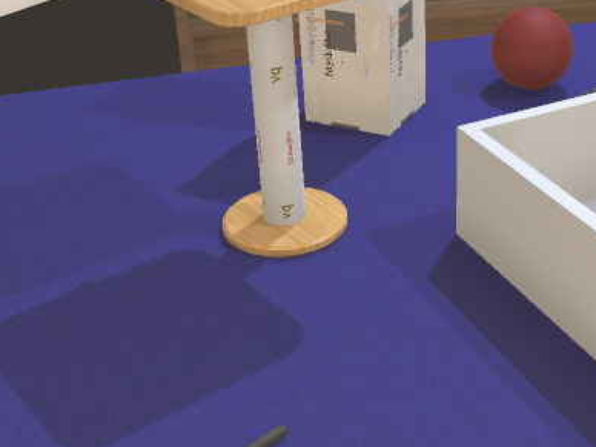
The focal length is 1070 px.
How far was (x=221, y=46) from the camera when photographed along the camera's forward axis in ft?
5.647

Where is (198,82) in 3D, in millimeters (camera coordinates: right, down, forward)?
(-83, -120, 908)

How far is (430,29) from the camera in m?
1.734

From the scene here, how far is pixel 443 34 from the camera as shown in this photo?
174.0 cm

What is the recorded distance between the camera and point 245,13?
1.785 feet

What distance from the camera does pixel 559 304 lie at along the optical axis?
1.872ft

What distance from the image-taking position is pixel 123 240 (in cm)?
69.1

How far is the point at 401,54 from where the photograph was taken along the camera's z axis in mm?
784

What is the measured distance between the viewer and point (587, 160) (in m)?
0.672

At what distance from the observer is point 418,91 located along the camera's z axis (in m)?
0.826
